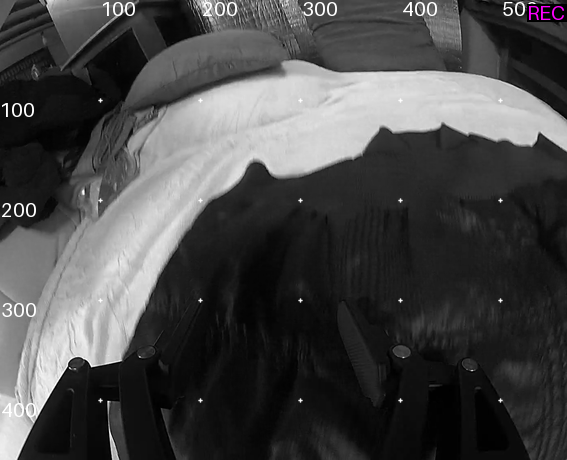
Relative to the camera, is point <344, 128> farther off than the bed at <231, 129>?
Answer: no
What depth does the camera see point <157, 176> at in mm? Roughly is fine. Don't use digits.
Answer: four hundred eighty-nine millimetres
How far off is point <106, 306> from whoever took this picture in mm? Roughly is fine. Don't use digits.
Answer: two hundred sixty-nine millimetres
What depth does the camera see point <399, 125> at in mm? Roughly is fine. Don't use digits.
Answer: three hundred seventy-two millimetres
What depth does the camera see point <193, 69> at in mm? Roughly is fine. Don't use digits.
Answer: four hundred fifty millimetres
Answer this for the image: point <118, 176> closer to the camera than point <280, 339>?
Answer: no
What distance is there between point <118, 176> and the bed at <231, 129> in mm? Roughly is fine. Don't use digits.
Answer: two hundred ninety-nine millimetres
